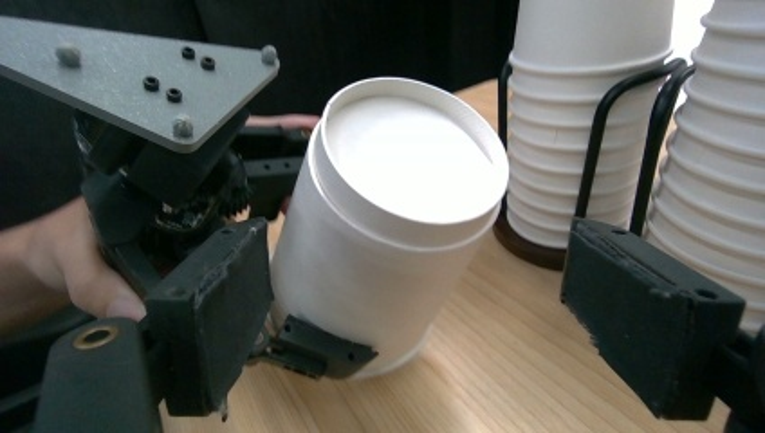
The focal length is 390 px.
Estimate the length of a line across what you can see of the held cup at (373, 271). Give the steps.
Physical span ≈ 11.9 cm
Endpoints: (339, 378), (433, 86)
Apparent span = sqrt((433 - 339)^2 + (378 - 86)^2) = 307 px
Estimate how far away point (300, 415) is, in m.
0.209
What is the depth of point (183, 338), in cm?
6.3
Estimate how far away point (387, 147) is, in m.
0.132
